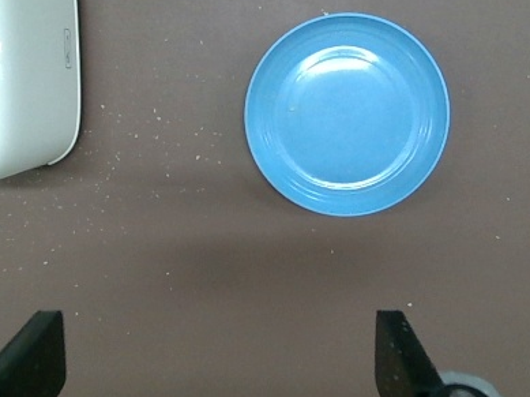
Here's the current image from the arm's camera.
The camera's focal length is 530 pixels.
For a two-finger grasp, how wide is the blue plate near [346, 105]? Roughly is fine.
Maybe 0.20 m.
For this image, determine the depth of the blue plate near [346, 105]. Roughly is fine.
It's about 0.53 m away.
